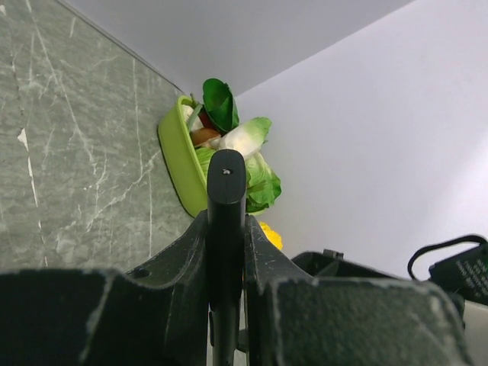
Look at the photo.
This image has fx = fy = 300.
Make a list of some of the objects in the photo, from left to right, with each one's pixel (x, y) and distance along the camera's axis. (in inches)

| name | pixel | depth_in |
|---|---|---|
| green plastic basket | [188, 178] | 22.4 |
| brown onion | [202, 136] | 24.6 |
| green cabbage | [204, 155] | 22.9 |

